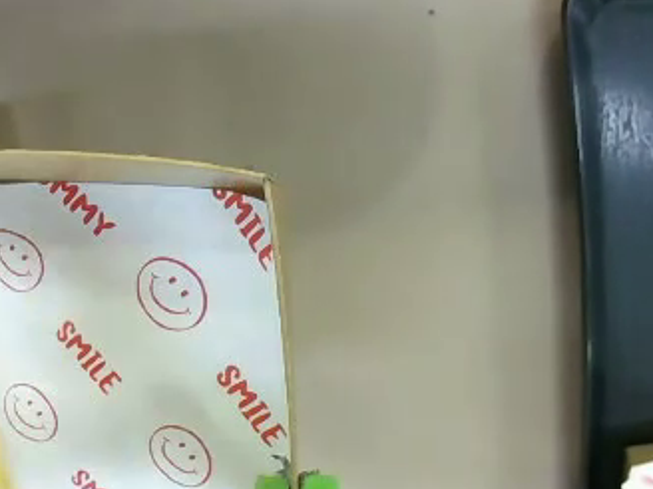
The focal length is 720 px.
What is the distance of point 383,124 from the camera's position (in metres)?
0.33

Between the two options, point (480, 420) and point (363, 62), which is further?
point (480, 420)

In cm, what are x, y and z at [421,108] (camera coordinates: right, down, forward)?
(4.3, -6.3, 32.7)

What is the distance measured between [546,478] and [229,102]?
25.9 centimetres

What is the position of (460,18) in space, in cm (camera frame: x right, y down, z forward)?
(6.1, -10.3, 31.5)

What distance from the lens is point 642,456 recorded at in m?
0.33

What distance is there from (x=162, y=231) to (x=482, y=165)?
219mm

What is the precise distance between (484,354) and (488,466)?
66mm

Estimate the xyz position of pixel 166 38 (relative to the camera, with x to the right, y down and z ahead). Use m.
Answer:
(-0.074, -0.098, 0.325)

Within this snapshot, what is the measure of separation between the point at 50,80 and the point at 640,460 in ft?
1.14

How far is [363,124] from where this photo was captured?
33.0 centimetres

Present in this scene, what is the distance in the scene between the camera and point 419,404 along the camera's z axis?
36.5cm

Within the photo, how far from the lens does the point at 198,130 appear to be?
335mm

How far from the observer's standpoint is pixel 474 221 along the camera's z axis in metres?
0.34

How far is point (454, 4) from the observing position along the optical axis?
31.3 cm

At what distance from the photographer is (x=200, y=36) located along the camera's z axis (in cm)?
32.4

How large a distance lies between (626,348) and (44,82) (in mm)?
319

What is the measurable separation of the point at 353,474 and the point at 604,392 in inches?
5.55

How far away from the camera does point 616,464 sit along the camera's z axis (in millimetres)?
356

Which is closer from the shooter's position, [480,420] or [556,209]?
[556,209]
